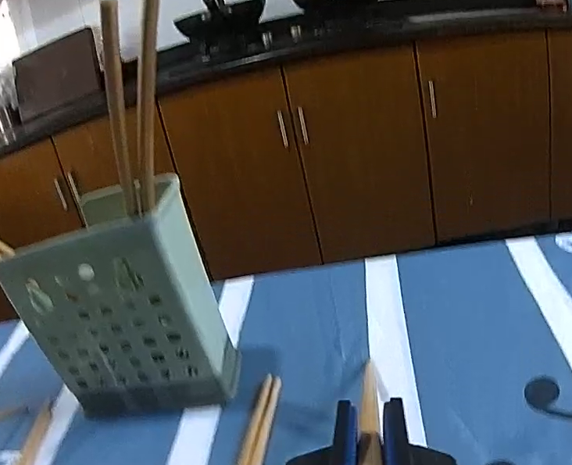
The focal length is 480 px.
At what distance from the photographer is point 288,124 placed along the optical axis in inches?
54.64

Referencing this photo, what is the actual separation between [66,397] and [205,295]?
171 millimetres

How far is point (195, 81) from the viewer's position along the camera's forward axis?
1343 mm

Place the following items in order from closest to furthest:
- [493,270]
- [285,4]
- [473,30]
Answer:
[493,270] < [473,30] < [285,4]

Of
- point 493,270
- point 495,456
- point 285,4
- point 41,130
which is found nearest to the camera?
point 495,456

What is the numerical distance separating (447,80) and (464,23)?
0.184 m

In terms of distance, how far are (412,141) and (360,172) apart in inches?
7.20

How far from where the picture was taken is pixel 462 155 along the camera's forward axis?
1404 mm

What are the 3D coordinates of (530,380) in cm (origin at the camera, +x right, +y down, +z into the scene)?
(15.0, 9.0, 26.0)

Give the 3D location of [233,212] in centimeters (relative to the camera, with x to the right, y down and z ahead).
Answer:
(-16.7, -6.6, 151.4)

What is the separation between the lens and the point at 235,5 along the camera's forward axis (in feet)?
4.580

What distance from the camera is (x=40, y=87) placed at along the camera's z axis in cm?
182.9

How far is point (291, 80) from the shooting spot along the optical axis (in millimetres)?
1331

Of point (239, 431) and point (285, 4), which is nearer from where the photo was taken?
point (239, 431)

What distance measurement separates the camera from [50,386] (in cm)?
37.6

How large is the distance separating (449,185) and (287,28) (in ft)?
2.428

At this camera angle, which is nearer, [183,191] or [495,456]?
[495,456]

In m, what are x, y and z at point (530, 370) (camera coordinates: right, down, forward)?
(0.154, 0.086, 0.268)

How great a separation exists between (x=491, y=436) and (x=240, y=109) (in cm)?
125.8

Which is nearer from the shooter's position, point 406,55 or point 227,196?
point 406,55

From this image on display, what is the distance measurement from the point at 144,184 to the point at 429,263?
0.264 m

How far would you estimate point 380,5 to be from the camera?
171.8 centimetres

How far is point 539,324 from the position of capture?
30.4 cm
